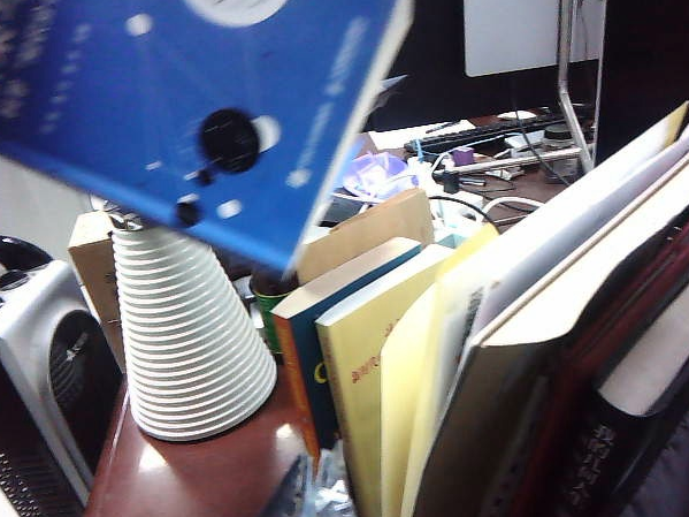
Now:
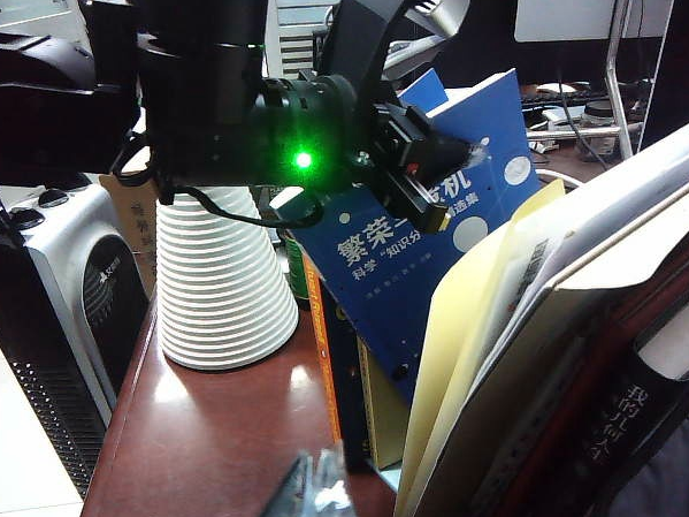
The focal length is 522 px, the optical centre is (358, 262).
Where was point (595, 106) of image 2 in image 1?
[553, 130]
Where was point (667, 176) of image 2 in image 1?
[597, 210]
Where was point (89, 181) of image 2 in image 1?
[50, 257]
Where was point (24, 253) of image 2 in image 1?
out of view
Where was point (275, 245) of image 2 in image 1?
[247, 301]
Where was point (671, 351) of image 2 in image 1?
[633, 385]
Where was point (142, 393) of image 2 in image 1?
[118, 473]
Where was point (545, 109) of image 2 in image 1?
[507, 137]
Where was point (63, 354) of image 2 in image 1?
[34, 440]
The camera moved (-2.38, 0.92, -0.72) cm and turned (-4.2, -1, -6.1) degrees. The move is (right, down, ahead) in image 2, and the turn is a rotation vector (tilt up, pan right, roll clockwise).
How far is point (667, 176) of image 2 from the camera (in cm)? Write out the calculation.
Same point in image 1: (597, 210)
Lens distortion: small
Corrected for the turn = (597, 210) rotated by (4.2, 1, 6.1) degrees = (616, 197)
Disparity in x = 616 - 667 = -51 px
Pixels from centre = 616 - 358 = 258 px
Depth = (focal length * move right - pixels from centre * move ahead) / disparity = (522 * (-2.38) - 258 * (-0.72)) / (-51) = (-1242.36 - (-185.76)) / (-51) = -1056.6 / (-51) = 20.7 cm
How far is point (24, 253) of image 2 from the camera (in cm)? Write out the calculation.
Same point in image 1: out of view, so can't triangulate
Depth ≈ 51.1 cm
